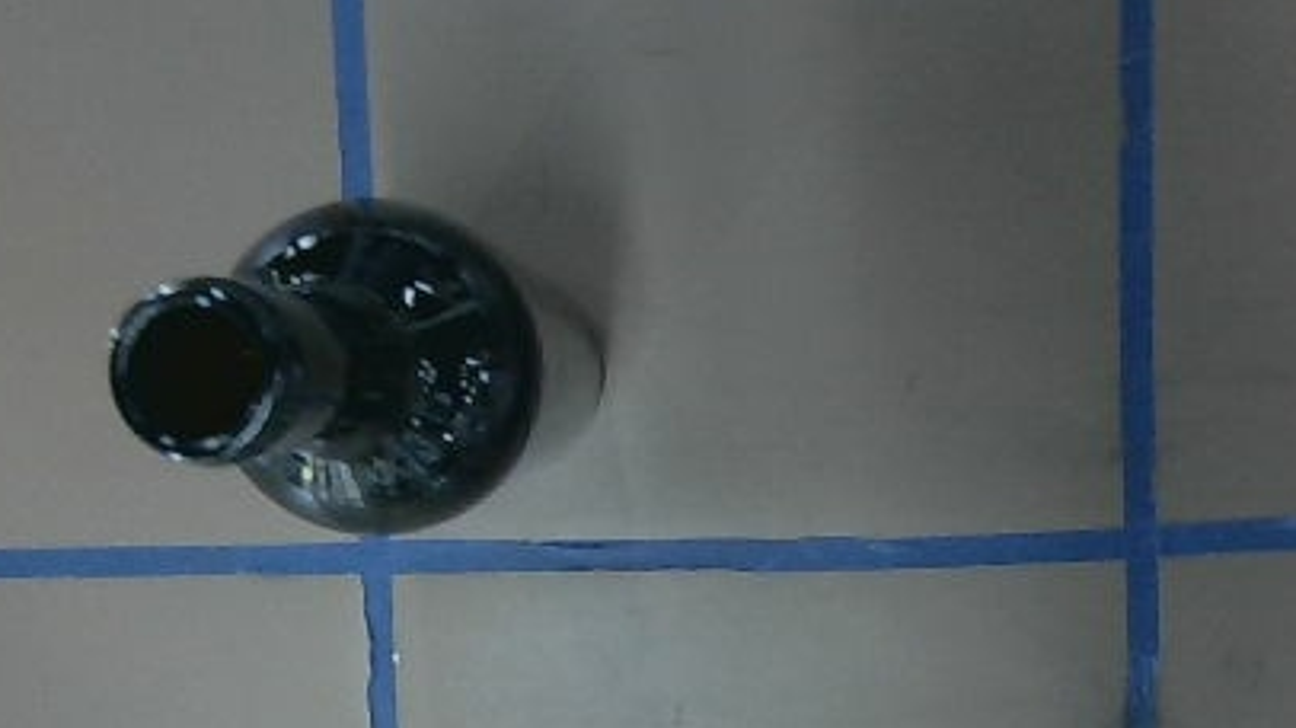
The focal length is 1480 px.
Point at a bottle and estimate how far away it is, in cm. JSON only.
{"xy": [368, 365], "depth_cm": 26.1}
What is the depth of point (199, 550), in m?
0.476
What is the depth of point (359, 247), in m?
0.305
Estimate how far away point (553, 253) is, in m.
0.461
